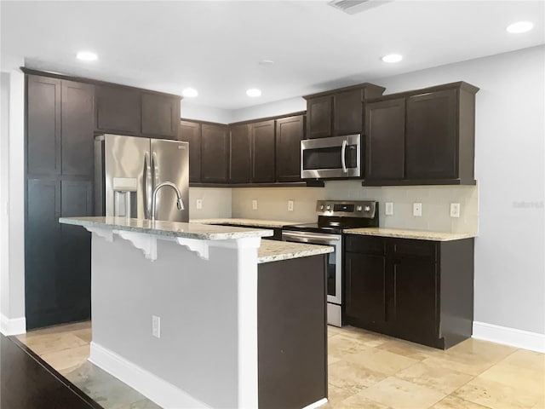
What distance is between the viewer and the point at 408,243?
3.65 meters

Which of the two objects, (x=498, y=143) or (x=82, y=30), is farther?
(x=498, y=143)

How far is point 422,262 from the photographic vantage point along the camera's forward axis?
11.7 ft

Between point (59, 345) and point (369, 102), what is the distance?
3.38 meters

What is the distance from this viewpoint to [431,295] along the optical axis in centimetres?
351

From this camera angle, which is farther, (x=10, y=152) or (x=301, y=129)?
(x=301, y=129)

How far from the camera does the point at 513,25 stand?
303 centimetres

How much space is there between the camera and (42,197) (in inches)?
158

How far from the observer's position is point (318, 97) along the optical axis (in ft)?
15.0

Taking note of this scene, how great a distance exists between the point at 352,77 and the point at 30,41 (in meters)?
2.76

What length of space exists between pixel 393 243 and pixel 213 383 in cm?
206

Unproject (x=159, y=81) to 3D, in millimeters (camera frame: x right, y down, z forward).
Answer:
(-1126, -1228, 4492)

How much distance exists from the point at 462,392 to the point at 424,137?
2.00m

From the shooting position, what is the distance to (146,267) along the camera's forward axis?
2764 mm

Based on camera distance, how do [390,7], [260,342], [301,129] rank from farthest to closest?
[301,129], [390,7], [260,342]

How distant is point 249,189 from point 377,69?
2.51 meters

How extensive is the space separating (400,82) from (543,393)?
281 centimetres

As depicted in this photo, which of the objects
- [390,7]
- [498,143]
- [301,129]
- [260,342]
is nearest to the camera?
[260,342]

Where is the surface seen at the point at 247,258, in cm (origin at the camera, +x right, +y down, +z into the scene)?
(-12, 25, 208)

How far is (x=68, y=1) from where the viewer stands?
2.65 metres

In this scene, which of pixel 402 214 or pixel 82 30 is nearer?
pixel 82 30

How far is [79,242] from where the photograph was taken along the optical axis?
4211 mm

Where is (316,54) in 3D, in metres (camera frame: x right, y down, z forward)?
(0.35, -1.22, 3.64)
